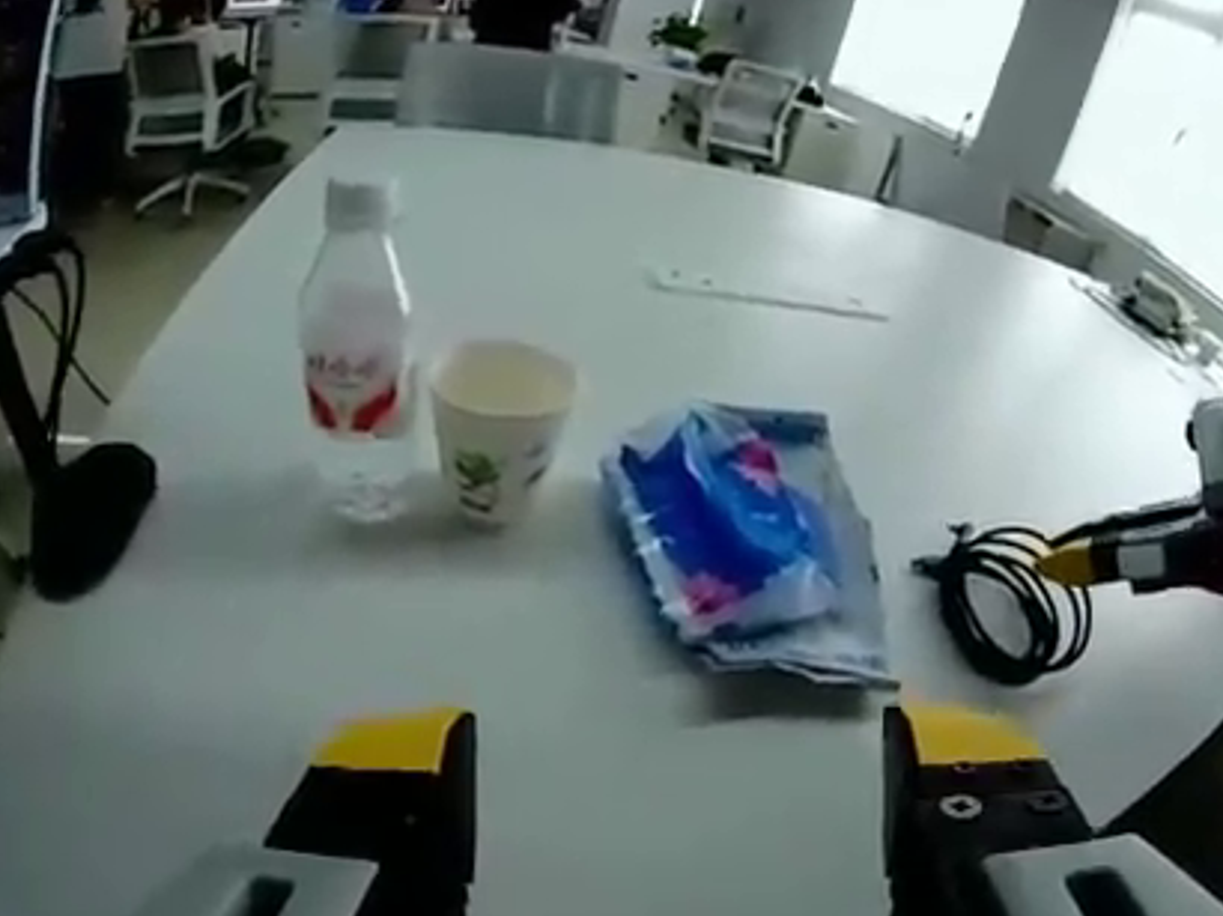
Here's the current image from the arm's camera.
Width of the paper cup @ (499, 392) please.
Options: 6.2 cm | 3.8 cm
6.2 cm
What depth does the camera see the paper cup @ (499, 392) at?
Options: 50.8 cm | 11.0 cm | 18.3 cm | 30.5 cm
30.5 cm
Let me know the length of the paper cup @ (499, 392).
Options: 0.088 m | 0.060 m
0.088 m
